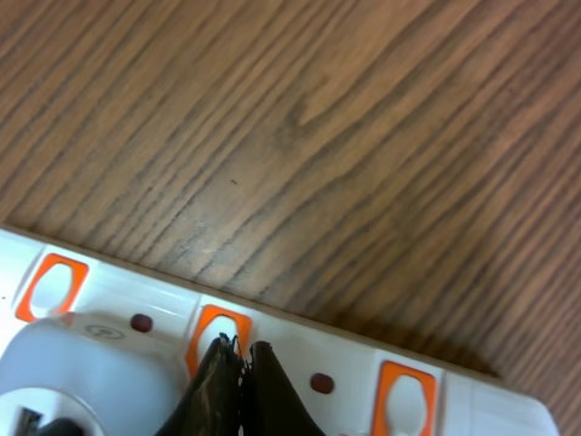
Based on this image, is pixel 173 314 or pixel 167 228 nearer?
pixel 173 314

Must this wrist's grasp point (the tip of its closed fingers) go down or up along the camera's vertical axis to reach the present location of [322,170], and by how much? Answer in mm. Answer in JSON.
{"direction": "up", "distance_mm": 52}

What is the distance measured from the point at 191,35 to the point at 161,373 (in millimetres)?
126

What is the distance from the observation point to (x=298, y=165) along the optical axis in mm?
145

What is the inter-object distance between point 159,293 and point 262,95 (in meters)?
0.082

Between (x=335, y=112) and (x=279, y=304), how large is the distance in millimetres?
73

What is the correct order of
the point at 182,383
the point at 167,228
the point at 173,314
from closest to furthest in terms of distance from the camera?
the point at 182,383 < the point at 173,314 < the point at 167,228

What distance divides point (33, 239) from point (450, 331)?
14.5cm

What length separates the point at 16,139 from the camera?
0.147 meters

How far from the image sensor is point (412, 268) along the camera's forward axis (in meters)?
0.141

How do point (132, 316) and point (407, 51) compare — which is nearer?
point (132, 316)

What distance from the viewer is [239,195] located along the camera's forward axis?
144mm

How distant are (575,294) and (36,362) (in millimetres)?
161

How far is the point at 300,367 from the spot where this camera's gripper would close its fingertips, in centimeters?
2.6

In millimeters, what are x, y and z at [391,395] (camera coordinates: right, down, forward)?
(28, 50, 114)

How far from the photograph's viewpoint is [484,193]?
5.65 inches

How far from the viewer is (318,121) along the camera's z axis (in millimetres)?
147

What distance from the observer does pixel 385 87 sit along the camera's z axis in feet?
0.488

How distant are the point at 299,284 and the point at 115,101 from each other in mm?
101

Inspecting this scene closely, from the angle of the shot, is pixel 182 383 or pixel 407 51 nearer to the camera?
pixel 182 383

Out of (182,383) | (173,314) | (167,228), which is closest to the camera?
(182,383)

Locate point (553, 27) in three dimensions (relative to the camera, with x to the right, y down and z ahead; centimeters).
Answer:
(9.4, -6.9, 15.0)

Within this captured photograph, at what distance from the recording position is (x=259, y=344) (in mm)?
88

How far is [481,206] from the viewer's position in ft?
0.469

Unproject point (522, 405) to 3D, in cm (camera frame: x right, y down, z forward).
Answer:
(6.4, 5.2, 11.6)

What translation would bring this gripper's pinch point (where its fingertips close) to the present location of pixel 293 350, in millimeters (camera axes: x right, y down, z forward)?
(11, 5, 23)

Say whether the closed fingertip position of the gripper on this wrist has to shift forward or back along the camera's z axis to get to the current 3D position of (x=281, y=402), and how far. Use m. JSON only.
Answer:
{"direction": "back", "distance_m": 0.031}
